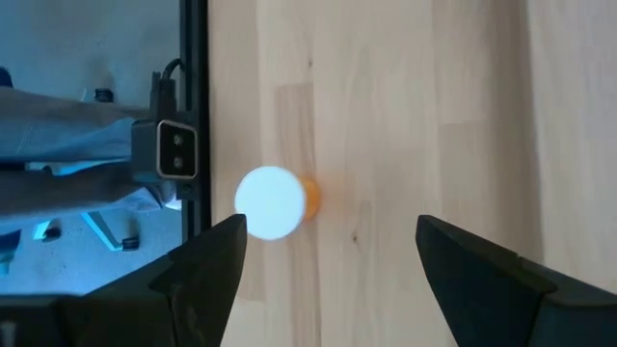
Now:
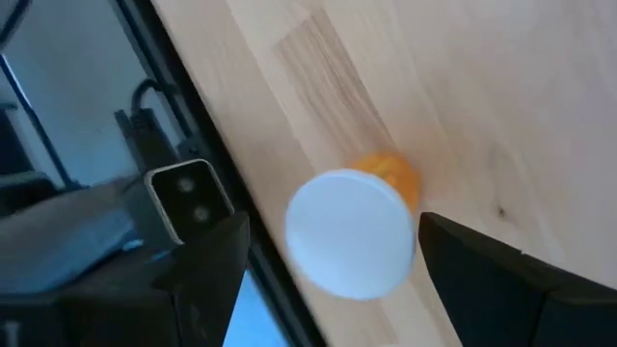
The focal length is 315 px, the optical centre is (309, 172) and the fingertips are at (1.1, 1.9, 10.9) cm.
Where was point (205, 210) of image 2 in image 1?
[180, 161]
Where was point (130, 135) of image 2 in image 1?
[156, 91]
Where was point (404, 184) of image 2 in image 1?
[311, 199]
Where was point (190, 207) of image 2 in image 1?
[173, 155]
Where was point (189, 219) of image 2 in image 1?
[171, 162]
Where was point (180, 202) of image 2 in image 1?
[170, 150]
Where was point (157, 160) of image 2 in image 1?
[166, 115]
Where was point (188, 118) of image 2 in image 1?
[195, 98]
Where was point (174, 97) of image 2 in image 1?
[192, 80]
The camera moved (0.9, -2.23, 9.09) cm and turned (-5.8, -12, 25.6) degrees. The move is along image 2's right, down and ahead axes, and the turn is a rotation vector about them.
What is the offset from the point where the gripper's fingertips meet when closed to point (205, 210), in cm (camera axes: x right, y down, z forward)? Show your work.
Match in image 1: (180, 161)
Lens distortion: small
Corrected for the turn = (180, 161) rotated by (5.8, 12, -25.6) degrees = (250, 171)
Disparity in x = 250 - 205 = 45 px
Pixels from centre = 250 - 309 = -59 px
Depth = (focal length · move right - pixels from centre · move ahead) / disparity = (315 · 0.9 - (-59) · 9.09) / 45 = (283.5 - (-536.31)) / 45 = 819.81 / 45 = 18.2 cm
Right of the camera = (x - centre x) · depth / focal length = (205 - 309) · 18.2 / 315 = -6.0 cm
Down from the camera = (y - centre y) · depth / focal length = (210 - 172) · 18.2 / 315 = 2.2 cm
From the fingertips = (right, down, depth) - fingertips = (-6.0, 2.2, 18.2) - (1.1, 1.9, 10.9) = (-7.1, 0.3, 7.3) cm
Would closing now pinch that exact spot? no
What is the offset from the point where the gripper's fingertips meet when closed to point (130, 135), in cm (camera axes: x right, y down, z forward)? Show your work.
Match in image 1: (156, 91)
Lens distortion: small
Corrected for the turn = (156, 91) rotated by (5.8, 12, -25.6) degrees = (202, 122)
Disparity in x = 202 - 130 = 72 px
Pixels from centre = 202 - 309 = -107 px
Depth = (focal length · move right - pixels from centre · move ahead) / disparity = (315 · 0.9 - (-107) · 9.09) / 72 = (283.5 - (-972.63)) / 72 = 1256.13 / 72 = 17.4 cm
Right of the camera = (x - centre x) · depth / focal length = (130 - 309) · 17.4 / 315 = -9.9 cm
Down from the camera = (y - centre y) · depth / focal length = (135 - 172) · 17.4 / 315 = -2.0 cm
From the fingertips = (right, down, depth) - fingertips = (-9.9, -2.0, 17.4) - (1.1, 1.9, 10.9) = (-11.0, -3.9, 6.5) cm
Would closing now pinch that exact spot? no
